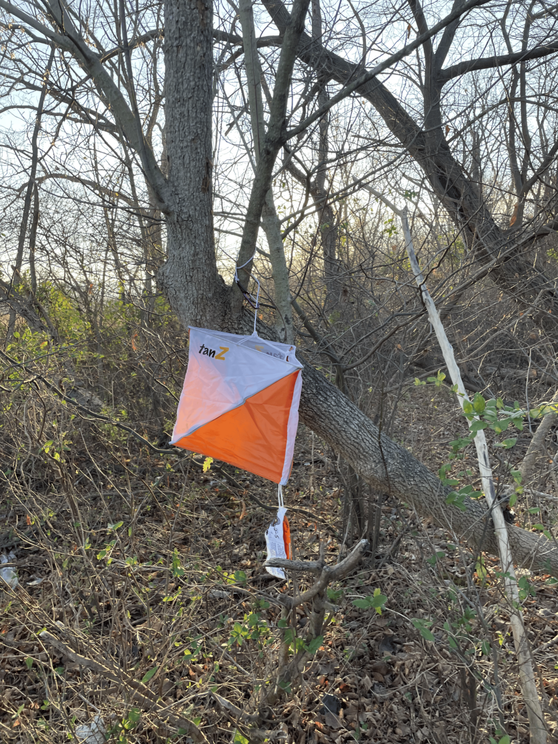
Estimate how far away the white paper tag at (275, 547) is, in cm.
218.9
